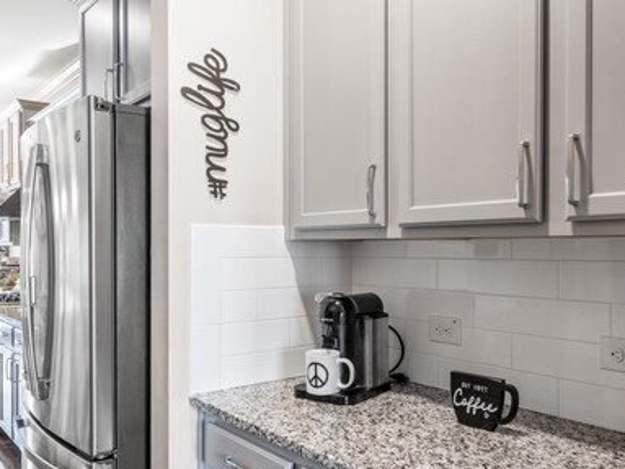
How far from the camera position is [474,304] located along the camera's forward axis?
1.80 m

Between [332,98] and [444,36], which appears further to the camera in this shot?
[332,98]

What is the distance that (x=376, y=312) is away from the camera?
1869 mm

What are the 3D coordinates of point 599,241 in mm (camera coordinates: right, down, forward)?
(727, 18, 1505)

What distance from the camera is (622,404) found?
1.45 metres

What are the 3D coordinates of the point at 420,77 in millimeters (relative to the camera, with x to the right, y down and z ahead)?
(281, -407, 1563)

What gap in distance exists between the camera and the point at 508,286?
1713 mm

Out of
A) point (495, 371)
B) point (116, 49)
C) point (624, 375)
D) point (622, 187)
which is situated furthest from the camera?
point (116, 49)

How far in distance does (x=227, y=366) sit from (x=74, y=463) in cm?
59

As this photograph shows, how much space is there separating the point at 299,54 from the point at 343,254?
28.2 inches

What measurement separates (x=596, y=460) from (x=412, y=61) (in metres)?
1.05

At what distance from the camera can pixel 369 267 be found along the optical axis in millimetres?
2152

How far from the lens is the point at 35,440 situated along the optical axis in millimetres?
2114

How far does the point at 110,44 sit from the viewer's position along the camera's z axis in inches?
99.2

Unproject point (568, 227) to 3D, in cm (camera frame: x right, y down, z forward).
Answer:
(54, -1, 126)

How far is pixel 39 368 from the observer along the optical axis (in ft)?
6.59

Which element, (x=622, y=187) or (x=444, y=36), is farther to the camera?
(x=444, y=36)

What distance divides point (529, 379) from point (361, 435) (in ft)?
1.79

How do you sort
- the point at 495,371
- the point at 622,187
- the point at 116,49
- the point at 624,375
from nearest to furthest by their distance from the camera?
the point at 622,187, the point at 624,375, the point at 495,371, the point at 116,49

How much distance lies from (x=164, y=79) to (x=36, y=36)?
113 inches

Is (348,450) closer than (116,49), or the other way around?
(348,450)

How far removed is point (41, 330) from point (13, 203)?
10.8 ft

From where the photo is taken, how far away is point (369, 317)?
1847 mm
